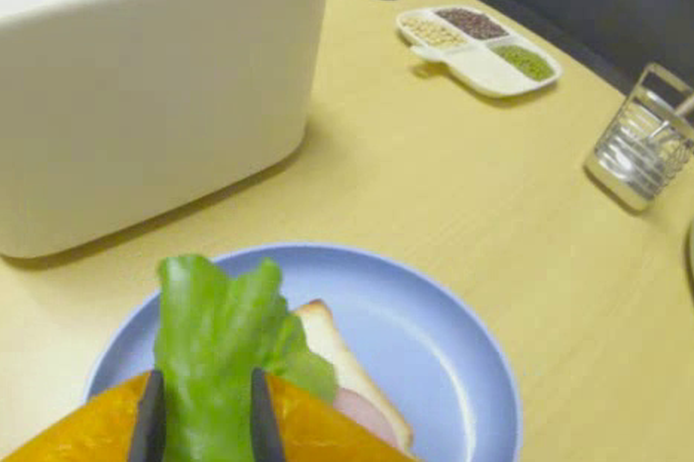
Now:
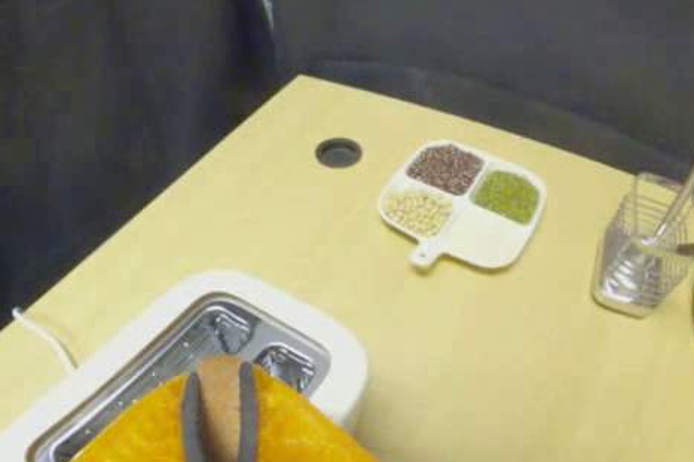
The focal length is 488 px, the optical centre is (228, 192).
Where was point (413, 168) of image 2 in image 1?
[441, 12]
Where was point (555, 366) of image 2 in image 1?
[520, 190]
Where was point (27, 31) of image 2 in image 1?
out of view
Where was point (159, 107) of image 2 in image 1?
out of view
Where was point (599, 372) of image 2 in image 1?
[568, 220]
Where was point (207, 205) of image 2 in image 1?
out of view
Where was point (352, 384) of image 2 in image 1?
out of view
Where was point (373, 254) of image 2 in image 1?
[373, 52]
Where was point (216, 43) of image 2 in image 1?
out of view
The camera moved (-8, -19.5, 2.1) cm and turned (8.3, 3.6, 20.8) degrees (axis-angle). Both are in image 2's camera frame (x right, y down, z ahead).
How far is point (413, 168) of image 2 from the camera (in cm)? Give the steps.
Match in image 1: (441, 12)
Lens distortion: too large to triangulate
Depth by eye ≈ 50.5 cm
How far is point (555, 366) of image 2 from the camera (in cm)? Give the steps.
Match in image 1: (520, 190)
Lens distortion: too large to triangulate
Depth by eye ≈ 31.5 cm
